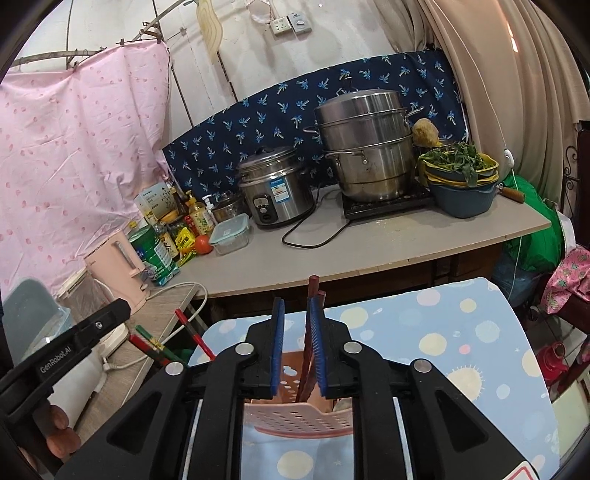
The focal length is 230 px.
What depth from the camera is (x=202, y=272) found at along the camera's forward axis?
0.726 meters

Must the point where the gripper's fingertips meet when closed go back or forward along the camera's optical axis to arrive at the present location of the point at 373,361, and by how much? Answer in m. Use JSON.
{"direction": "back", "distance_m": 0.060}

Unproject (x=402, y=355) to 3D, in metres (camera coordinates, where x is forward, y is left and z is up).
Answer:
(0.308, -0.169, -0.170)

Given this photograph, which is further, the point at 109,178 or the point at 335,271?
the point at 109,178

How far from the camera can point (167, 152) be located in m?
1.001

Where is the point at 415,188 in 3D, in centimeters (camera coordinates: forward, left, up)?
(62.4, -36.7, 18.3)

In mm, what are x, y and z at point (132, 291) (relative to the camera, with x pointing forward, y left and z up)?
(577, 516, -136)

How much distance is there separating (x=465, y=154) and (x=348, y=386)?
57.9 cm

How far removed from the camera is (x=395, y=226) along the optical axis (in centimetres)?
58.4

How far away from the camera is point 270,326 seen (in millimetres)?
93

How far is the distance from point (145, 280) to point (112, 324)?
684 millimetres

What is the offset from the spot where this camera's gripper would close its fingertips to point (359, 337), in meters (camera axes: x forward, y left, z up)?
(0.242, -0.110, -0.121)

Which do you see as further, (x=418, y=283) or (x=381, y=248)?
(x=418, y=283)

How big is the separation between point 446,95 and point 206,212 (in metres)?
1.153

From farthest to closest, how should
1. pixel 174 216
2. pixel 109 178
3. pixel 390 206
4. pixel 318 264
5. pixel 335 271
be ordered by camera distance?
pixel 174 216 > pixel 109 178 > pixel 390 206 > pixel 318 264 > pixel 335 271

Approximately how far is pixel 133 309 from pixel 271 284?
471 mm

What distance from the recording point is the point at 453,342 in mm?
282

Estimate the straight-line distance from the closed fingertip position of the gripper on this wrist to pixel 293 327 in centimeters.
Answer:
34.4

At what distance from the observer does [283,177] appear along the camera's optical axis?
0.728 meters

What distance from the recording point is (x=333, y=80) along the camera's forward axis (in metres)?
0.739

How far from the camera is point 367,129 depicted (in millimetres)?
518

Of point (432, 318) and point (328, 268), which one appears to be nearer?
point (432, 318)

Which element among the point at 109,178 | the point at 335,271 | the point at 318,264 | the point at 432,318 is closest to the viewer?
the point at 432,318

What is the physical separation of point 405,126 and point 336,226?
36.9 centimetres

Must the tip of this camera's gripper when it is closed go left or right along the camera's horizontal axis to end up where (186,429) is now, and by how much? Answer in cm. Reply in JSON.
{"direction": "left", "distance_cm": 3.6}

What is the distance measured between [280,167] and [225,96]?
59.9 centimetres

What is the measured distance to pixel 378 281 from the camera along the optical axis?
1.975 ft
